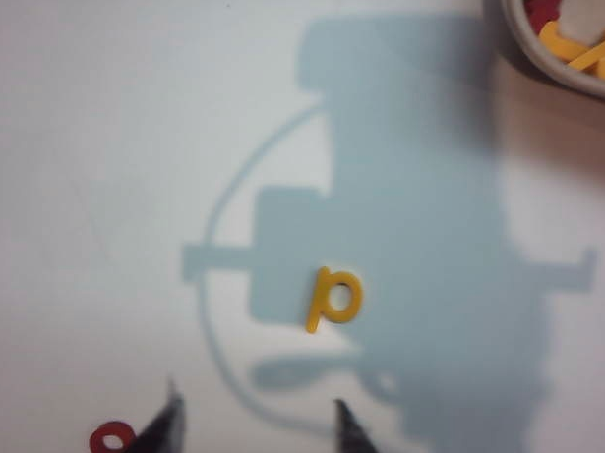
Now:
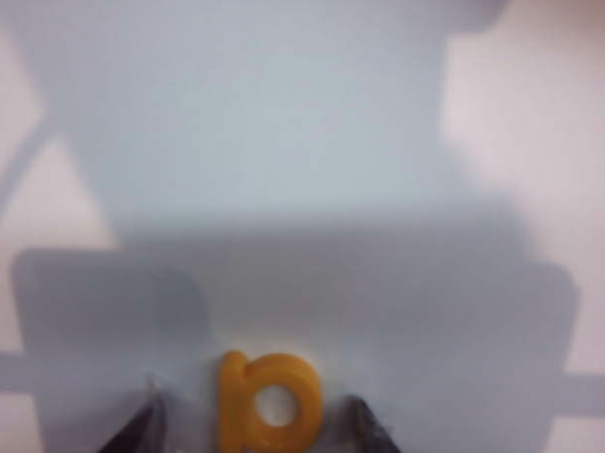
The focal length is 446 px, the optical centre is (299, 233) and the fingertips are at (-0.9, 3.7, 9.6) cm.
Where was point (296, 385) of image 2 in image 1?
[353, 285]
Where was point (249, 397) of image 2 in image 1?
[328, 288]
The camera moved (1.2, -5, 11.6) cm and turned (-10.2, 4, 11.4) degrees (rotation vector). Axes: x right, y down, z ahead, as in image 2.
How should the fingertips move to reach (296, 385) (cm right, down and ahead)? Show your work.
Same point in image 1: (353, 285)
Lens distortion: small
Corrected for the turn = (353, 285) rotated by (10.2, -4, -11.4) degrees = (323, 197)
Parallax in y = 197 - 385 = -188 px
Pixels from centre = 197 - 233 = -36 px
Depth = (focal length * move down - pixels from centre * move ahead) / parallax = (446 * (-5) - (-36) * 11.6) / (-188) = (-2230 - (-417.6)) / (-188) = -1812.4 / (-188) = 9.6 cm
Right of the camera = (x - centre x) * depth / focal length = (296 - 299) * 9.6 / 446 = -0.1 cm
Down from the camera = (y - centre y) * depth / focal length = (385 - 233) * 9.6 / 446 = 3.3 cm
From the fingertips = (right, down, depth) - fingertips = (-0.1, 3.3, 9.6) - (-0.9, 3.7, 9.6) = (0.8, -0.4, 0.0) cm
Between the fingers? yes
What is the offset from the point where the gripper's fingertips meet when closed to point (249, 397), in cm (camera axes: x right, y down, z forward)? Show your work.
Same point in image 1: (328, 288)
Lens distortion: small
Corrected for the turn = (328, 288) rotated by (10.2, -4, -11.4) degrees = (299, 205)
Parallax in y = 205 - 397 = -192 px
Pixels from centre = 205 - 233 = -28 px
Depth = (focal length * move down - pixels from centre * move ahead) / parallax = (446 * (-5) - (-28) * 11.6) / (-192) = (-2230 - (-324.8)) / (-192) = -1905.2 / (-192) = 9.9 cm
Right of the camera = (x - centre x) * depth / focal length = (249 - 299) * 9.9 / 446 = -1.1 cm
Down from the camera = (y - centre y) * depth / focal length = (397 - 233) * 9.9 / 446 = 3.6 cm
From the fingertips = (right, down, depth) - fingertips = (-1.1, 3.6, 9.9) - (-0.9, 3.7, 9.6) = (-0.2, -0.1, 0.3) cm
Between the fingers? yes
